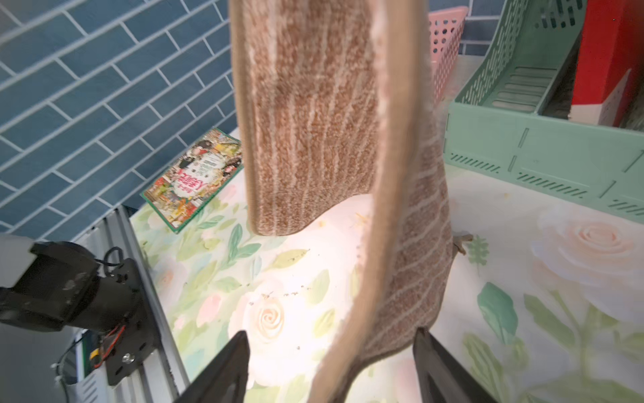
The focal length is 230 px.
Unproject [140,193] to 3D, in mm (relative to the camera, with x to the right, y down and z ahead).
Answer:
(-419, -30, 514)

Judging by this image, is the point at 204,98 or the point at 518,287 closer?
the point at 518,287

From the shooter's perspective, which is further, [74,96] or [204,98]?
[204,98]

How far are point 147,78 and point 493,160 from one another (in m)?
0.666

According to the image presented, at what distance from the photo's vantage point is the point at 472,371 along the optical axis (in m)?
0.203

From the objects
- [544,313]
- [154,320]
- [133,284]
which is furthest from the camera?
[133,284]

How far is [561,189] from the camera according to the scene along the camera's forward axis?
0.254 meters

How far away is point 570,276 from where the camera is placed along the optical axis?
0.221m

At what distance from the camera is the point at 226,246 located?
375 mm

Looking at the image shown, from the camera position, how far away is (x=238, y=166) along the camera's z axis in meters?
0.488

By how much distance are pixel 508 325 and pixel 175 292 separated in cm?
43.4

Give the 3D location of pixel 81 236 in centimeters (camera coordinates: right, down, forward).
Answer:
(-56.4, 6.1, 52.3)

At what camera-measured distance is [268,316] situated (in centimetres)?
28.7

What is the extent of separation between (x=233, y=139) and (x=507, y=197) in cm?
54.6

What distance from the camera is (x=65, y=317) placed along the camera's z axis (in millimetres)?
274

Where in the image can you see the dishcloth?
(306,122)

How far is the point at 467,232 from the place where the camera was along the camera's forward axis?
0.273 meters

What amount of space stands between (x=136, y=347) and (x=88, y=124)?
1.410ft
